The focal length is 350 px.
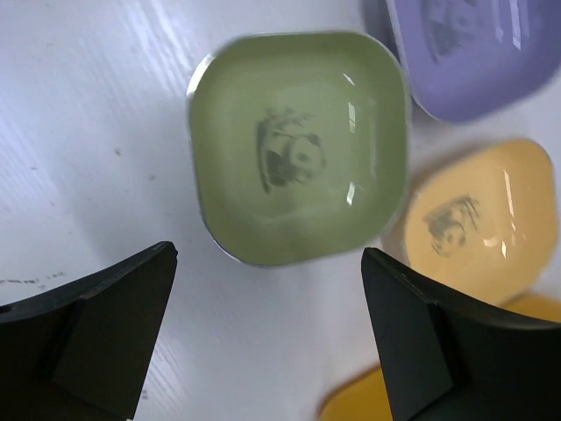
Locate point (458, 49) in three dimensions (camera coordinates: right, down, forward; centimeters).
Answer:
(13.6, -12.5, 26.0)

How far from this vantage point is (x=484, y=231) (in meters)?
0.31

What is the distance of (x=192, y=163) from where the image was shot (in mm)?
226

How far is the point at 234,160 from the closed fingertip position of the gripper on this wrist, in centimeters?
10.6

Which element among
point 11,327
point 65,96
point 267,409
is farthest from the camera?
point 267,409

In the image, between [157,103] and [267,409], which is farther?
[267,409]

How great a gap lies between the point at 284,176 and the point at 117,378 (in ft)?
0.58

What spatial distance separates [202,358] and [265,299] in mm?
69

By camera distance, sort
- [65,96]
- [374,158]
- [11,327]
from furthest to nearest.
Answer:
[374,158] > [65,96] > [11,327]

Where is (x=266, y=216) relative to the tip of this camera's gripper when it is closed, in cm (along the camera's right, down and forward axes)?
(-0.4, -1.5, 10.5)

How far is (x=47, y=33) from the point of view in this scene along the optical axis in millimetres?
193

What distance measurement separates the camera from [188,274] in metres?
0.25

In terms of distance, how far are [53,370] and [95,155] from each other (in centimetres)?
17.3

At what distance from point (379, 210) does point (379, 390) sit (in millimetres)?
174

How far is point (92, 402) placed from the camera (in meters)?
0.09

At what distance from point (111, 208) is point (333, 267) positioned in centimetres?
17.1

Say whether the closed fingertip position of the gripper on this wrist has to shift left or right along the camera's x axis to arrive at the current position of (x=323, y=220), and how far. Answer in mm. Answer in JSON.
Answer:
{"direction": "right", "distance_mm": 39}

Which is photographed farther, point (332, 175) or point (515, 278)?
point (515, 278)

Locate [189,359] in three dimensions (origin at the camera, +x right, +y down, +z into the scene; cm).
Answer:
(-7.1, 11.4, 27.0)

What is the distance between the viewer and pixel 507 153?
10.53 inches

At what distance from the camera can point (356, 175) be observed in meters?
0.26

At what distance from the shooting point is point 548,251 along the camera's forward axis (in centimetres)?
30.0

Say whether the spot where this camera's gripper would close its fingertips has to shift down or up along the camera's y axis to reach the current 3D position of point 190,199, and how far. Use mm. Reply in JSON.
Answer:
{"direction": "up", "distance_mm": 26}

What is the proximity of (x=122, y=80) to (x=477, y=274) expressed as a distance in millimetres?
330

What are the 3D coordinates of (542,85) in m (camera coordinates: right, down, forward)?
(0.192, -0.094, 0.250)

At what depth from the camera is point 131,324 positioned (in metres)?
0.11

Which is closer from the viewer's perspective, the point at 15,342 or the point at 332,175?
the point at 15,342
